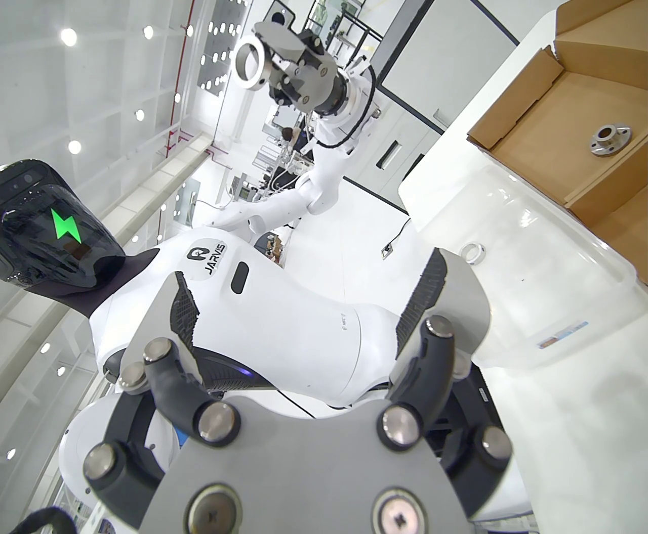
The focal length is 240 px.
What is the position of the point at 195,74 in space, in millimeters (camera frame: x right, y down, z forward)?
(-2052, -3291, 4161)

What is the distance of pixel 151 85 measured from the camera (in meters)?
3.832

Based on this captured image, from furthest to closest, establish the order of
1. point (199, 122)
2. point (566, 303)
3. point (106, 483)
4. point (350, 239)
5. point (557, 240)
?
point (199, 122) > point (350, 239) > point (557, 240) > point (566, 303) > point (106, 483)

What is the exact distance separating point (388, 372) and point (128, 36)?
16.504 feet

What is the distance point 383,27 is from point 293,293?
474.0 centimetres

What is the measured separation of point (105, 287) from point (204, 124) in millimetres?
5244

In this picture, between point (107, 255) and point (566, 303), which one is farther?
point (107, 255)

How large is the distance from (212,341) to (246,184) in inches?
186.41

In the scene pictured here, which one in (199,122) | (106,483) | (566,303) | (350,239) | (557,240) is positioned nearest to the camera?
(106,483)

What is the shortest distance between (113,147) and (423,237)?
483.1 cm

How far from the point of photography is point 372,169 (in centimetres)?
99.1

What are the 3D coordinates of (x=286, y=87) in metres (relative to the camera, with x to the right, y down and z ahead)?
(-0.030, -0.210, 0.290)

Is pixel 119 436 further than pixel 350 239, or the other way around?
pixel 350 239

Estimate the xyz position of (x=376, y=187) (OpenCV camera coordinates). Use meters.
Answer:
(0.283, -0.315, 1.054)

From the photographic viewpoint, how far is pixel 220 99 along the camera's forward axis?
4382 millimetres

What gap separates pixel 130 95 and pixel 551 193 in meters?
5.087

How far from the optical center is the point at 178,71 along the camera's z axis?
13.589ft

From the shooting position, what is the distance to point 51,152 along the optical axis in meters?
2.835

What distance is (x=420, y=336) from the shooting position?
7.4cm

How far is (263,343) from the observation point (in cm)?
39.1

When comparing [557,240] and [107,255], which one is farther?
[107,255]

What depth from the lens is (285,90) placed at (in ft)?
0.958

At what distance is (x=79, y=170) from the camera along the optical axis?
129.68 inches
